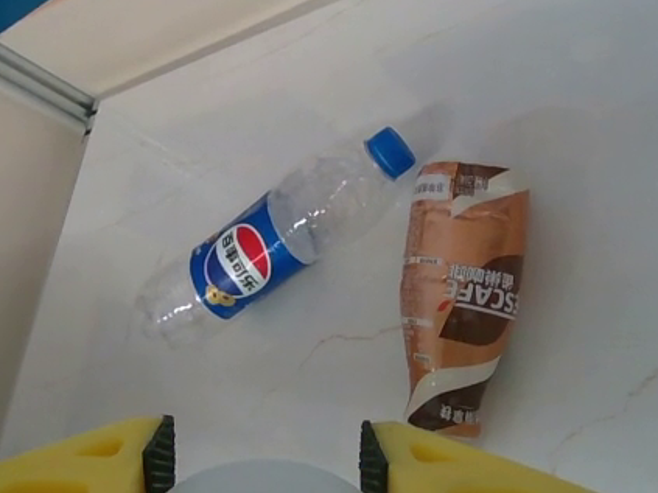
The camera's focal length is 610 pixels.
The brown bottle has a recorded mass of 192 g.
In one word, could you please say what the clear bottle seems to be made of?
Plastic
Pick the farther one: the blue-labelled bottle seen at [246, 263] or point [70, 372].
Point [70, 372] is further.
please estimate depth for the brown-labelled bottle seen at [462, 302]
It's roughly 30.2cm from the lens.
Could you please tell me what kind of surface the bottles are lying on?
A pale, marble-patterned surface.
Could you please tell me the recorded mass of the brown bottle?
The brown bottle's recorded mass is 192 g.
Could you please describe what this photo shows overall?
Two bottles are lying on their sides: a clear one with a blue label and blue cap, and a brown one with cream and dark brown markings and the word NESCAFE. Parts of a yellow gripper with black tips show along the bottom edge.
